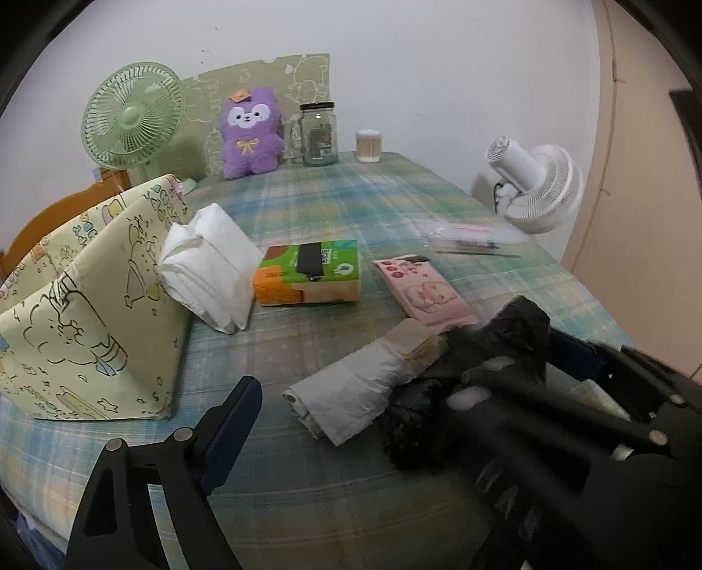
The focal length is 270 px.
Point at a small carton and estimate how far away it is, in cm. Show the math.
Location: (320, 272)
Edges: (253, 275), (359, 270)
Size in the image = √((359 − 253)² + (275 − 270)²) = 106 px
Real size ≈ 7.1 cm
Distance = focal length × real size / size in the image = 270 × 7.1 / 106 = 18.1 cm
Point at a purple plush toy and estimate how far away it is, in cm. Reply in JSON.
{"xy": [249, 123], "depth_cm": 43.1}
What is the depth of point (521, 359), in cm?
10.1
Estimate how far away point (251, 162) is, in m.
0.474
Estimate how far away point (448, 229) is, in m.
0.224
